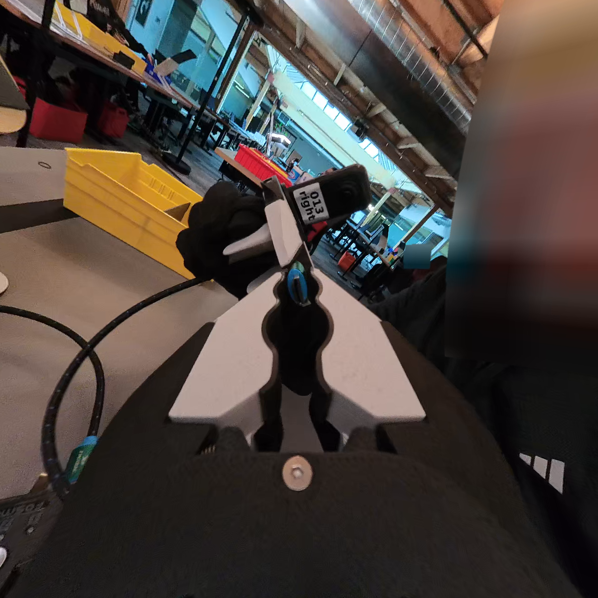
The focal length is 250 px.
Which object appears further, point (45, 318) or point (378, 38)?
point (378, 38)

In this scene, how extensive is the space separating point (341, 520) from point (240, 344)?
54 millimetres

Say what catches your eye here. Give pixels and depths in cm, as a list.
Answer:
- blue-and-green HDMI connector [296, 286]: 13.4 cm
- grey tabletop [97, 258]: 40.6 cm
- table [140, 343]: 34.2 cm

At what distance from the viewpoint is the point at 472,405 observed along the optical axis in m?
0.30

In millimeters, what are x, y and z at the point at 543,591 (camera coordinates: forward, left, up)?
(38, -37, -45)

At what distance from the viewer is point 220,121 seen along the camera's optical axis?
4507 mm

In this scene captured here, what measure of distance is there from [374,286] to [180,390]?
4.10 m

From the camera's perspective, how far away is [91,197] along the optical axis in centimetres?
43.2

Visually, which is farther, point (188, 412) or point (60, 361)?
point (60, 361)

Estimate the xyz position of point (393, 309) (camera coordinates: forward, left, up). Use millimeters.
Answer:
(441, -165, -18)

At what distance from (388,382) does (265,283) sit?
69 millimetres

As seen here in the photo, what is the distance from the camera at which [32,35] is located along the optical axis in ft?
4.74

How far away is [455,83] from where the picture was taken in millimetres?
3109

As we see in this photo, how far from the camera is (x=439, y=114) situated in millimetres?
3408

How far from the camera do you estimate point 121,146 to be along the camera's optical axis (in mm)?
2796

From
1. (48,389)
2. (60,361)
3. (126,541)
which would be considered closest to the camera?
(126,541)

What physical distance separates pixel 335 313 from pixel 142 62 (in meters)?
3.67

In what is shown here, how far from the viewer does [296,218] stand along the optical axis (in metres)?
0.24
